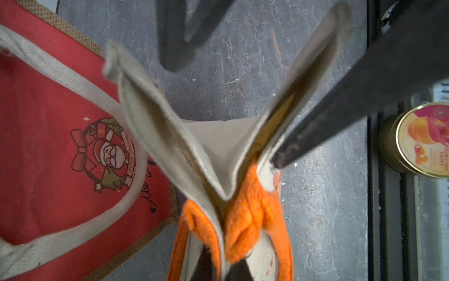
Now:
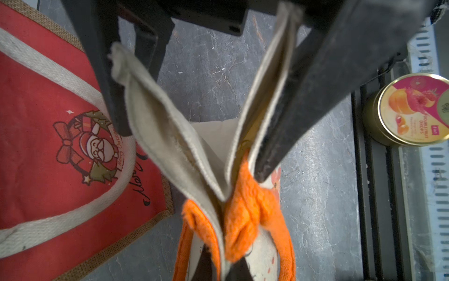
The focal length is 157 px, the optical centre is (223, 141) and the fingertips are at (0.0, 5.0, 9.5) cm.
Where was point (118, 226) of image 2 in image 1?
[125, 234]
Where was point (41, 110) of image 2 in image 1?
[60, 119]
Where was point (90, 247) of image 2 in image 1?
[99, 256]
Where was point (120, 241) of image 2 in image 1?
[127, 250]
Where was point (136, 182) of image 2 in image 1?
[145, 188]
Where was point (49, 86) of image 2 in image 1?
[69, 95]
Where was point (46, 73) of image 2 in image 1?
[68, 84]
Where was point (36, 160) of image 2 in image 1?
[53, 170]
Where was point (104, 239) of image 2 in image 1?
[113, 248]
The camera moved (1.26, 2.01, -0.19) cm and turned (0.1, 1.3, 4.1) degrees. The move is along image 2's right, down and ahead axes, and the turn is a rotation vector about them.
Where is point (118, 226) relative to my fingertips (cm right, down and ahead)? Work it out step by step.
Same point in image 1: (125, 234)
Lens distortion: small
Without the rotation = (125, 234) rotated by (-0.1, -1.3, -4.1) degrees = (127, 243)
Disparity in y = 243 − 226 = 17 px
Pixels from centre = 243 − 141 = 102 px
Depth = (focal length × move down − pixels from centre × move ahead) / disparity = (157 × 2.01 − 102 × (-0.19)) / 17 = (315.57 − (-19.38)) / 17 = 334.95 / 17 = 19.7 cm
Right of the camera ≈ -13.2 cm
Down from the camera ≈ 10.0 cm
From the fingertips = (right, down, depth) − fingertips = (-13.2, 10.0, 19.7) − (0.0, 5.0, 9.5) = (-13.2, 5.0, 10.2) cm
Would closing now pinch that exact spot? no
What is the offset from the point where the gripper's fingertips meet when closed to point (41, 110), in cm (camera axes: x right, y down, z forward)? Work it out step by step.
Same point in image 1: (60, 119)
Lens distortion: small
Without the rotation = (60, 119) rotated by (-0.1, -1.3, -4.1) degrees = (51, 131)
Disparity in y = 131 − 110 = 21 px
Pixels from centre = 131 − 141 = -10 px
Depth = (focal length × move down − pixels from centre × move ahead) / disparity = (157 × 2.01 − (-10) × (-0.19)) / 21 = (315.57 − 1.9) / 21 = 313.67 / 21 = 14.9 cm
Right of the camera ≈ -17.3 cm
Down from the camera ≈ -2.8 cm
From the fingertips = (right, down, depth) − fingertips = (-17.3, -2.8, 14.9) − (0.0, 5.0, 9.5) = (-17.3, -7.8, 5.4) cm
Would closing now pinch that exact spot? no
